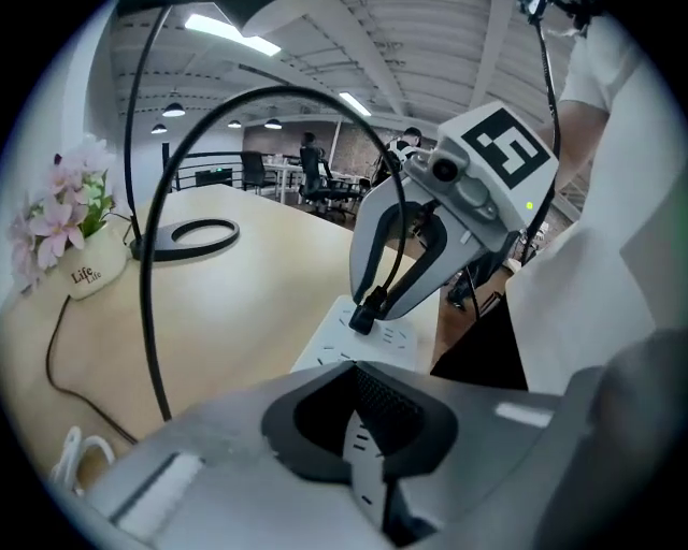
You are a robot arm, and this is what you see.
estimated 3D distance, the surface at (202,235) to the power strip seen at (356,342) - 33.0 cm
which farther the surface at (393,353) or the surface at (296,266) - the surface at (296,266)
the surface at (370,318) / the surface at (447,181) distance - 11.9 cm
nearest to cam (the surface at (414,316)|the power strip seen at (356,342)) - the power strip seen at (356,342)
est. distance the surface at (393,353) to the surface at (400,384) - 6.0 cm
